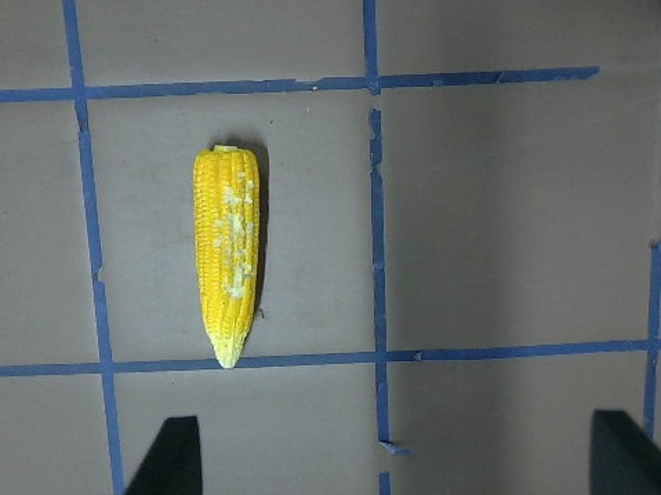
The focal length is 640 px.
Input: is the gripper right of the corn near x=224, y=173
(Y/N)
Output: Y
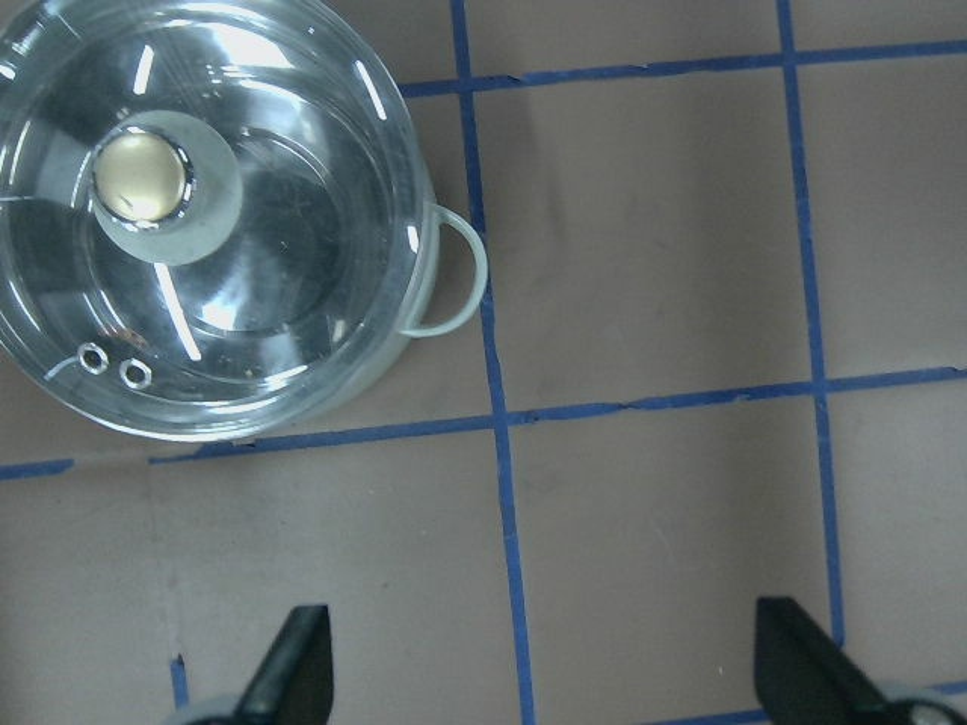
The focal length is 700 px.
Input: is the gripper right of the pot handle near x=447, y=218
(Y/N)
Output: Y
